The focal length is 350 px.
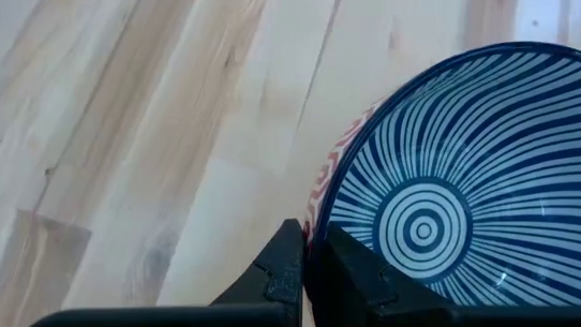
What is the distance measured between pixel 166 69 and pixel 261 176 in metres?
0.091

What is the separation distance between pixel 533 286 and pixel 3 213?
0.832 ft

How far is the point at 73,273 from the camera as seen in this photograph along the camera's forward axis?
174 millimetres

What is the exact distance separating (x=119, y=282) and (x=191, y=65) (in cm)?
13.6

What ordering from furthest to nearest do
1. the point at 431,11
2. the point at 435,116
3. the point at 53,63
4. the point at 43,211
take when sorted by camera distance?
the point at 431,11 > the point at 53,63 > the point at 43,211 > the point at 435,116

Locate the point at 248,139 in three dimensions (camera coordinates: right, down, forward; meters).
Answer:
(-0.026, -0.014, 0.214)

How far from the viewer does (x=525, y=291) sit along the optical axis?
138 mm

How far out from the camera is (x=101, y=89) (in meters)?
0.207

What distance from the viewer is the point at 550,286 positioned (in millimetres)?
136

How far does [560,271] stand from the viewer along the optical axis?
13.5 cm

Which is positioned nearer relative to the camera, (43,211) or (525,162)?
(525,162)

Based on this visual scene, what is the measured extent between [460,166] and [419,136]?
0.023m

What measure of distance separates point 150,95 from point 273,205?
0.101 meters

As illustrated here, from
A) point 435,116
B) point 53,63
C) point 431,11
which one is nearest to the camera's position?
point 435,116

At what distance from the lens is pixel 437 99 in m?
0.125

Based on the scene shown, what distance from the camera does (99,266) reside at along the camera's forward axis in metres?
0.178

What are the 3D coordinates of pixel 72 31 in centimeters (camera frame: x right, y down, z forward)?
(-13.8, -8.3, 21.6)

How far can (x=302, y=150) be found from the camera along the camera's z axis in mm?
218

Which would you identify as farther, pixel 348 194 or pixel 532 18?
pixel 532 18

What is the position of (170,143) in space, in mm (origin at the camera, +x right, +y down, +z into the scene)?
(-71, -12, 205)

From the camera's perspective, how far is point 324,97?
0.232m

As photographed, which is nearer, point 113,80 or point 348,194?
point 348,194

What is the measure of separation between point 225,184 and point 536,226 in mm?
151
